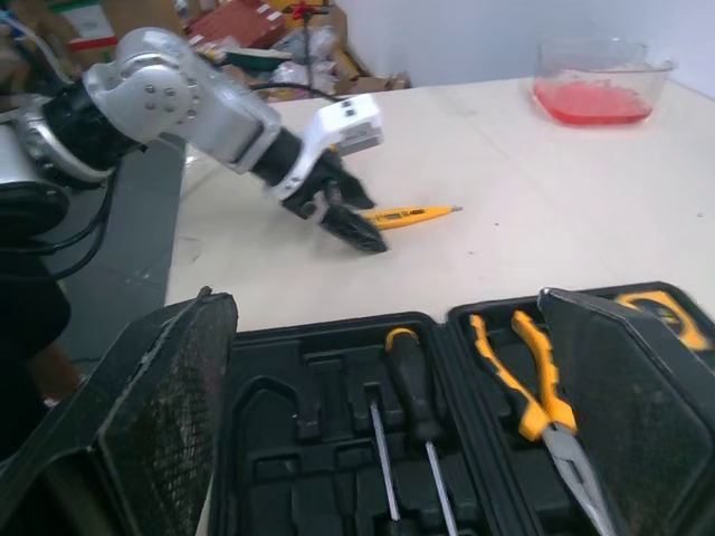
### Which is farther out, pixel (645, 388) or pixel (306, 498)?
pixel (306, 498)

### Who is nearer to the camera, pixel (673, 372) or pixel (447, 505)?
pixel (673, 372)

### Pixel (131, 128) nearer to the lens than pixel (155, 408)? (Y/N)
N.

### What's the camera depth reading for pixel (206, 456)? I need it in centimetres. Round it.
8

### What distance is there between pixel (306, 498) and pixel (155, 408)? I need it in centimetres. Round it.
20

